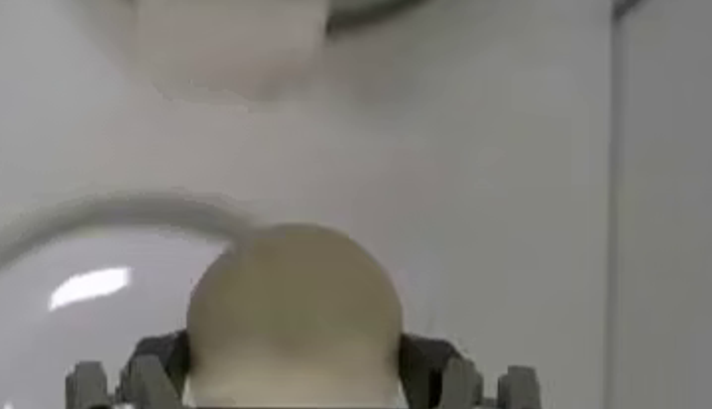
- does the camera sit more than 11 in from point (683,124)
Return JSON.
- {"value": true}
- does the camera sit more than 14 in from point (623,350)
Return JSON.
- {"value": true}
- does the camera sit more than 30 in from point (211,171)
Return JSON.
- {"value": false}
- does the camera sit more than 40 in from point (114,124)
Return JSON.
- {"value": false}
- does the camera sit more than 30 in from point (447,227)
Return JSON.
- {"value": false}
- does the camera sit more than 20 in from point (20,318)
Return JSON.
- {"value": false}
